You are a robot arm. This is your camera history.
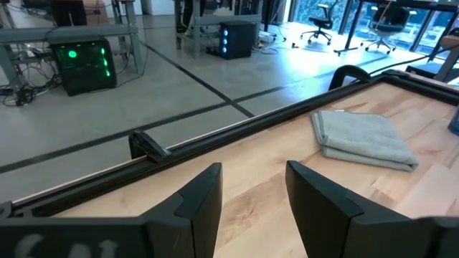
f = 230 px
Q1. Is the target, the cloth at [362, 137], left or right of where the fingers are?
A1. right

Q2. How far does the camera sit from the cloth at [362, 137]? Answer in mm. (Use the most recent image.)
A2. about 401 millimeters

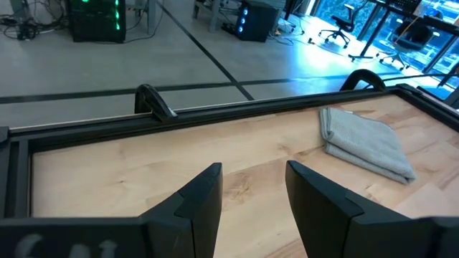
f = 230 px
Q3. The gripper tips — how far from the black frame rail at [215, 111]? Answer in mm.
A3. about 263 millimeters

